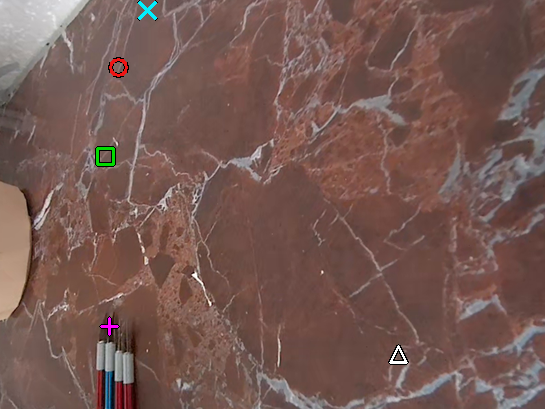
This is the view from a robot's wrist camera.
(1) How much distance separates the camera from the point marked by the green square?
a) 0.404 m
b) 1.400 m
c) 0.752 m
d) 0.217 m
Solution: a
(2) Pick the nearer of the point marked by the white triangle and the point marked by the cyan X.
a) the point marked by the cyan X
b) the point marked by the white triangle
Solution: b
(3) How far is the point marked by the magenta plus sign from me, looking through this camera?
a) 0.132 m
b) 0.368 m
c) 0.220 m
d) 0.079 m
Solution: b
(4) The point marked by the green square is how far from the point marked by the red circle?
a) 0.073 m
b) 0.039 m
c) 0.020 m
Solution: a
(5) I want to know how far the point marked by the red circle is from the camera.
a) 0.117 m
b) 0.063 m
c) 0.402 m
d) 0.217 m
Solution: c
